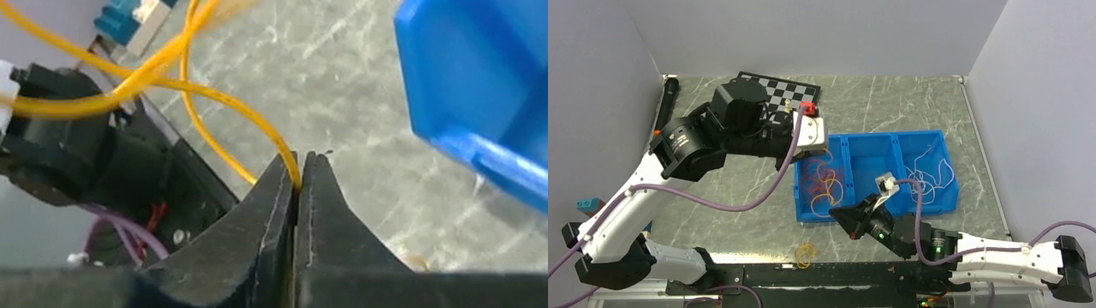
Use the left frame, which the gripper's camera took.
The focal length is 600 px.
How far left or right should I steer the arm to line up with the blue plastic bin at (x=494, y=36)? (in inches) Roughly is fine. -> right by 4
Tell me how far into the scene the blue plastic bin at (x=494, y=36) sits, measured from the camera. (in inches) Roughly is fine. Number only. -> 12
